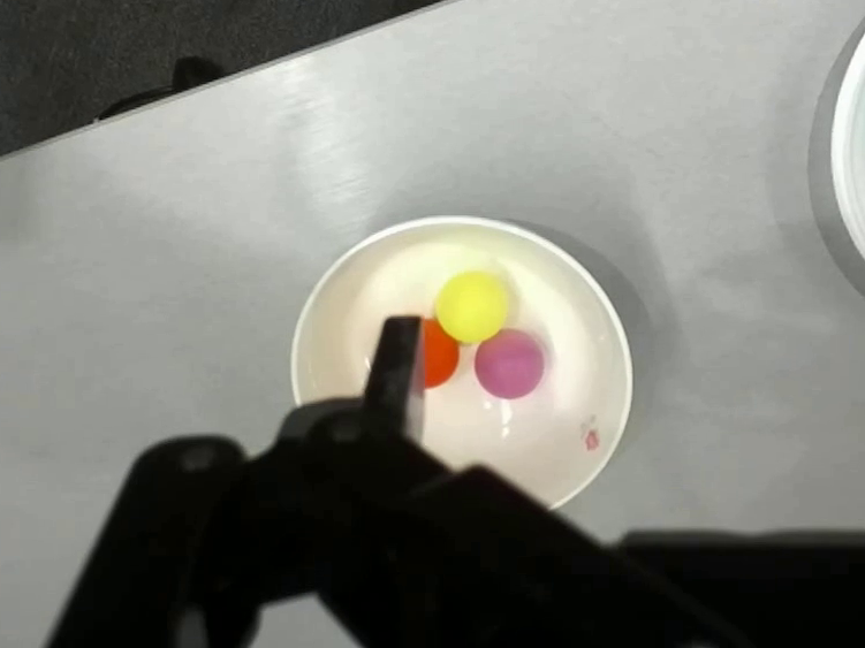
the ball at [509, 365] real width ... 0.040 meters
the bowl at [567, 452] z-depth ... 0.459 meters
